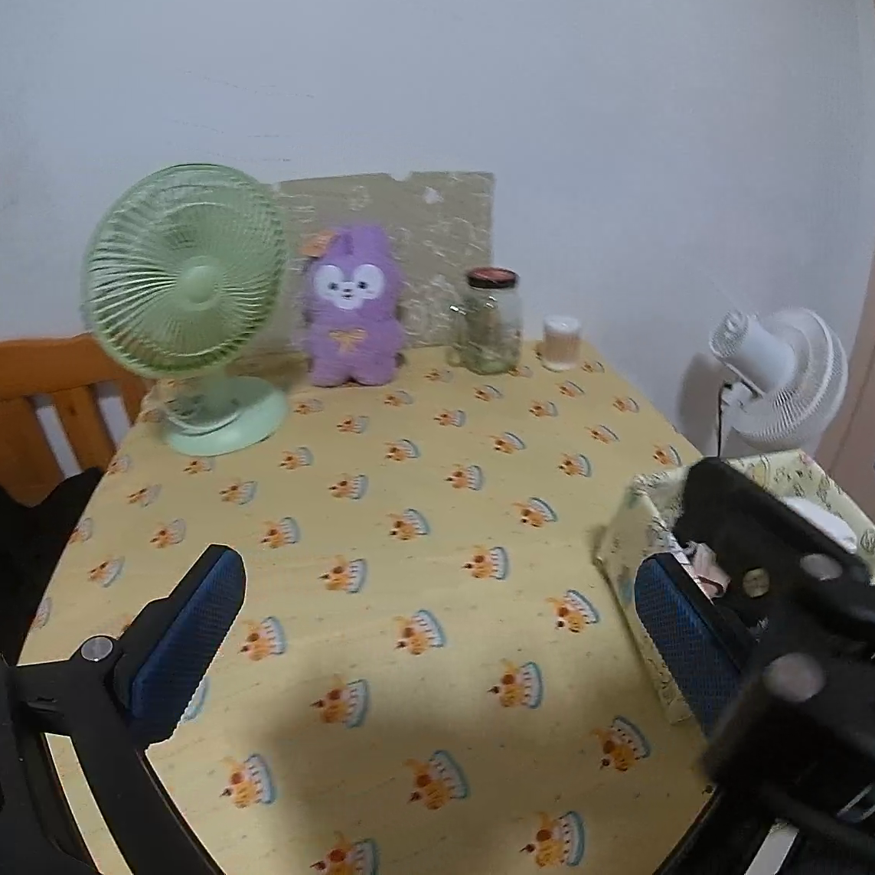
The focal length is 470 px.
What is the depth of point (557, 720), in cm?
25.0
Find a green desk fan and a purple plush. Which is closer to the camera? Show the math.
Green desk fan: at (183, 272), depth ≈ 36.5 cm
Purple plush: at (357, 334), depth ≈ 61.0 cm
Compare the depths: 36.5 < 61.0
Answer: green desk fan
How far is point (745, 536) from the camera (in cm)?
7.2
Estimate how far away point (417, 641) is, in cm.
31.0
